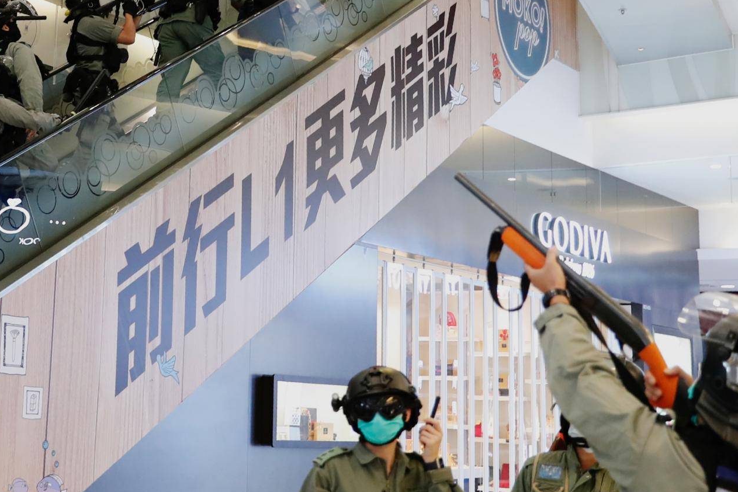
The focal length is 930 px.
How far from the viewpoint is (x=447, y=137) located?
21.5 feet

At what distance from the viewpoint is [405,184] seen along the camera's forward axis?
6022 mm

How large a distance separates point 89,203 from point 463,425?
5.68 m

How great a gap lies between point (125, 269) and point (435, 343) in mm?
5127

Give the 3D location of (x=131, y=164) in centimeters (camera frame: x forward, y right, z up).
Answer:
(426, -108, 37)

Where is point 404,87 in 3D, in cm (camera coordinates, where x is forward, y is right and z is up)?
(604, 23, 103)

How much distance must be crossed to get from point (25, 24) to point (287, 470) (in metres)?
3.68

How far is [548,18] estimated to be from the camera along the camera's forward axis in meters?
8.78

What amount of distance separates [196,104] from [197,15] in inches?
57.6

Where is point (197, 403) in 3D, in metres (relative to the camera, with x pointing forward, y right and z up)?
(6.39, -1.16, -1.07)

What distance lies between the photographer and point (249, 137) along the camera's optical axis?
475 cm

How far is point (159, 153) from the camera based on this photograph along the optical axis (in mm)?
4418

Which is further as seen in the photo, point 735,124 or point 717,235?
point 717,235

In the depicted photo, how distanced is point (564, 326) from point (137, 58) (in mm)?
4626

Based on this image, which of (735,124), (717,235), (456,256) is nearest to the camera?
(456,256)

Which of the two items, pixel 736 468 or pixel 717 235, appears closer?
pixel 736 468

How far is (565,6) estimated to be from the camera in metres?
10.7

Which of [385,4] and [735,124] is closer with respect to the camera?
[385,4]

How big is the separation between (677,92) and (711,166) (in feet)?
4.34

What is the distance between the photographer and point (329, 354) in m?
7.46

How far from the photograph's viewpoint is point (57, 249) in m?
3.78

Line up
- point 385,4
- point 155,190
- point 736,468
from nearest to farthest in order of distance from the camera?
point 736,468 → point 155,190 → point 385,4

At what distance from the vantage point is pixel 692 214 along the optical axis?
14.2m
